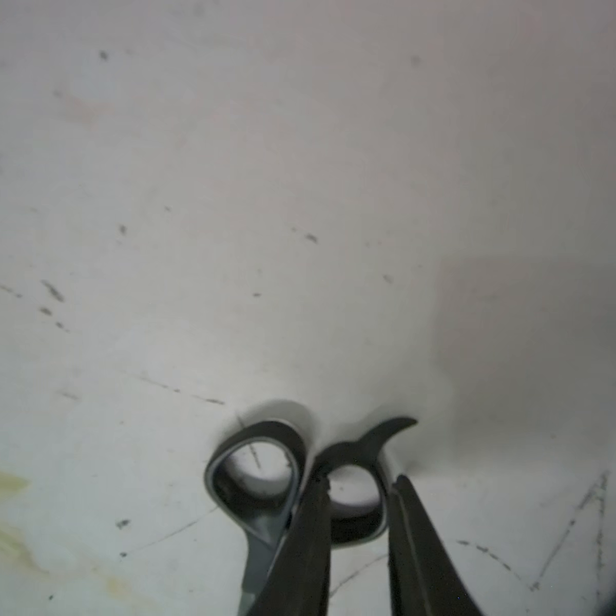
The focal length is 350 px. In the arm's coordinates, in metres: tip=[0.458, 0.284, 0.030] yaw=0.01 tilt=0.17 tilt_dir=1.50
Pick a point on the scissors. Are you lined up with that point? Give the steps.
Scissors: pixel (260, 514)
Going straight down, the gripper lands at: (358, 476)
Error right in the image ≈ -0.029 m
Error up in the image ≈ -0.012 m
Image right, in the arm's axes = (cos(yaw), sin(yaw)) = (cos(0.01), sin(0.01)) = (1.000, 0.010)
Image up, in the arm's axes = (-sin(yaw), cos(yaw)) = (-0.010, 1.000)
Move = error right × image right + error up × image up = -0.029 × (1.000, 0.010) + (-0.012) × (-0.010, 1.000) = (-0.029, -0.012) m
Goal = tip + move = (0.458, 0.284) + (-0.029, -0.012) = (0.429, 0.272) m
Length of the move = √((-0.029)² + (-0.012)²) = 0.031 m
Lined up (within 0.02 m)? 0.031 ≥ 0.02, so no
